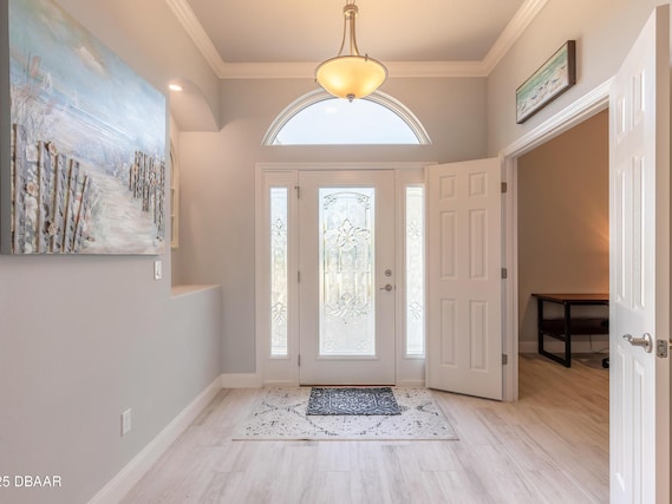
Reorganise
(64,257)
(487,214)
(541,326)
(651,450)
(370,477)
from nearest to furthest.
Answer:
(651,450) < (64,257) < (370,477) < (487,214) < (541,326)

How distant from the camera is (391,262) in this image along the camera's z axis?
3410 mm

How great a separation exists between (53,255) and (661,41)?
234cm

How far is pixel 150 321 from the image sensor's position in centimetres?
221

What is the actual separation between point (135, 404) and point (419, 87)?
331cm

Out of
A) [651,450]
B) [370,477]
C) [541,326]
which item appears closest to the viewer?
[651,450]

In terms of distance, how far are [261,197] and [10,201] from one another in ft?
7.25

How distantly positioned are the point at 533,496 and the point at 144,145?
2.80m

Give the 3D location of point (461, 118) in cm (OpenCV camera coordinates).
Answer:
(118, -125, 341)

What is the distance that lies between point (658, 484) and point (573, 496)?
0.87m

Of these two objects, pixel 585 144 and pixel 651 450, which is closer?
pixel 651 450

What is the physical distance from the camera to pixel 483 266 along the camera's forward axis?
3.09m

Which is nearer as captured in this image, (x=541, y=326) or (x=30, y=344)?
(x=30, y=344)

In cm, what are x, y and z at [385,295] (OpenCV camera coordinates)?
(47, 41, 342)

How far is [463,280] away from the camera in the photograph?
3186 mm

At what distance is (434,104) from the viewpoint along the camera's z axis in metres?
3.40

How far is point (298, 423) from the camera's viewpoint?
2.71 meters

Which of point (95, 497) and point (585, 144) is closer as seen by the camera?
point (95, 497)

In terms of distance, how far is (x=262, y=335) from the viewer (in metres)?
3.44

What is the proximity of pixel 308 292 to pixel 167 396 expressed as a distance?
1442 mm

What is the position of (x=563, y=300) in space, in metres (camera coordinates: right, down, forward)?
(2.51, 0.53, 3.97)

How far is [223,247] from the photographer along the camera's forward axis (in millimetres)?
3412

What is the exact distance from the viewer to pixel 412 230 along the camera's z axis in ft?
11.3
